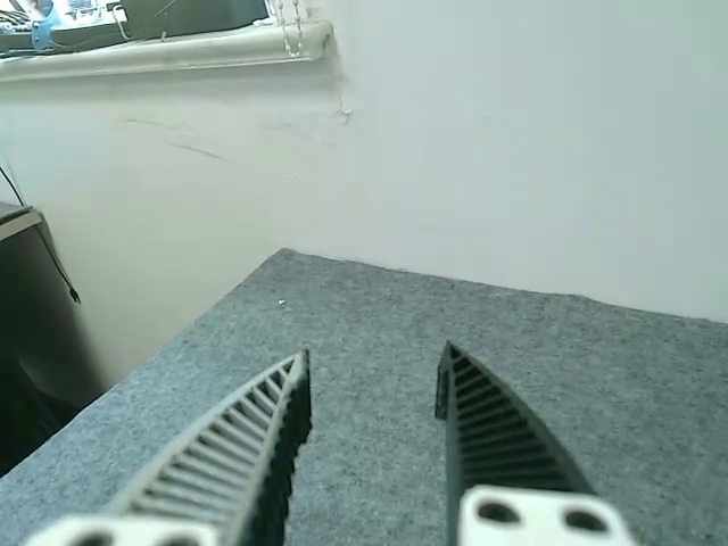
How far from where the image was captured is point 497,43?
0.43 metres

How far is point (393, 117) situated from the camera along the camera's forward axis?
0.51 meters

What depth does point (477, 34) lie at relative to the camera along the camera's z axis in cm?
43.2

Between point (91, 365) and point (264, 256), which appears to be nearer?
point (264, 256)

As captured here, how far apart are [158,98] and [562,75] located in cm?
48.4

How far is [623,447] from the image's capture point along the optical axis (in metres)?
0.37

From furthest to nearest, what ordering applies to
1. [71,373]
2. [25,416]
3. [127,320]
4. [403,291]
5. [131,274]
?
[71,373] → [25,416] → [127,320] → [131,274] → [403,291]

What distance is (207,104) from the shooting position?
0.62 metres

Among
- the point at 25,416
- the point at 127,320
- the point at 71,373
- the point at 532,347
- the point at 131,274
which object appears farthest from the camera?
the point at 71,373

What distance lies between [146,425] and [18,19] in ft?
2.12

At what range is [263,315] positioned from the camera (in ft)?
1.86

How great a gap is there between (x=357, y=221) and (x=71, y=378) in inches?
42.63

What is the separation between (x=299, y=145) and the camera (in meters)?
0.58

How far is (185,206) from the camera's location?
29.03 inches

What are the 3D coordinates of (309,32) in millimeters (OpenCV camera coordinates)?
(-48, -221, 472)

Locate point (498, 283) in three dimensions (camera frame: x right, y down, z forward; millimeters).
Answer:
(147, 11, 550)

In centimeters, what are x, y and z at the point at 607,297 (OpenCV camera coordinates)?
(23.9, 2.3, 50.1)

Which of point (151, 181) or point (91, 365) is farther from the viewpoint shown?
point (91, 365)

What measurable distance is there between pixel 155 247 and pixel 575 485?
83.5cm

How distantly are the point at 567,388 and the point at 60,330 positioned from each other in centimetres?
115.6

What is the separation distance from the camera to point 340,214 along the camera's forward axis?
1.990 ft

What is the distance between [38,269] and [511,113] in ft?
3.36

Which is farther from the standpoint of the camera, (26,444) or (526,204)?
(26,444)
